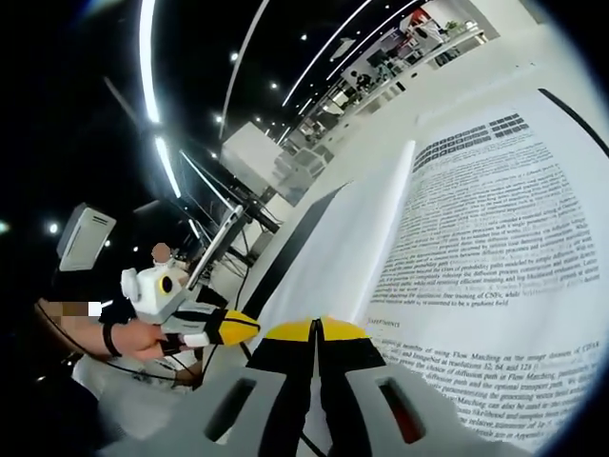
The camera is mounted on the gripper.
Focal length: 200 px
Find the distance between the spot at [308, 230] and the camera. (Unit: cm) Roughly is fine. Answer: 36 cm
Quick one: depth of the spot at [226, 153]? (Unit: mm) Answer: 4177 mm
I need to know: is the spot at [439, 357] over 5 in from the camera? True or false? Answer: false
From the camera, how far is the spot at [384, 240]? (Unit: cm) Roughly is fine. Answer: 16 cm
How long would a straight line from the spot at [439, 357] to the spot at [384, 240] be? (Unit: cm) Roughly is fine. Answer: 11 cm
